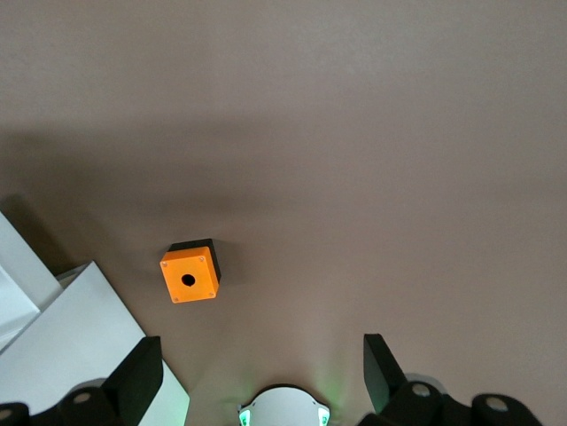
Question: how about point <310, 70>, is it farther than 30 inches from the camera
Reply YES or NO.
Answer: NO

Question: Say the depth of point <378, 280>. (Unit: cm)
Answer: Point <378, 280> sits about 61.7 centimetres away.

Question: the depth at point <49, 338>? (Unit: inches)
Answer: I'd say 17.5 inches.

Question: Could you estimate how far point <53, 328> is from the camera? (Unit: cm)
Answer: About 45.6 centimetres from the camera.

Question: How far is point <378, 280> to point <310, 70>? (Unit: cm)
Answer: Roughly 37.4 centimetres in a straight line.

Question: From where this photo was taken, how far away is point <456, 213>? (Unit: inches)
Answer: Around 22.5 inches.

